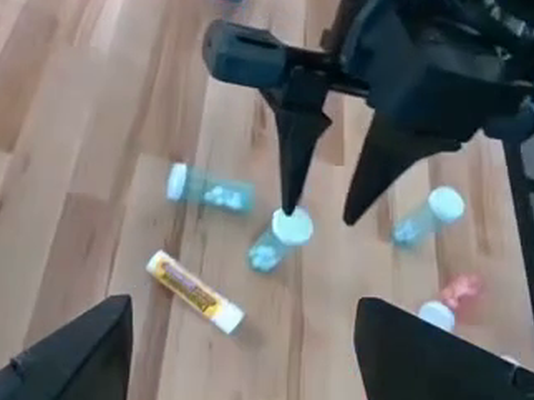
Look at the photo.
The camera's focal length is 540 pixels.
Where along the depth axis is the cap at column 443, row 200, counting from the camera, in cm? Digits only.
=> 40.3
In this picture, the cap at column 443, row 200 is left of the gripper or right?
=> right
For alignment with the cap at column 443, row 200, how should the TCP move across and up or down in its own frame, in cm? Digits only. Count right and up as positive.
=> (16.8, -6.1)
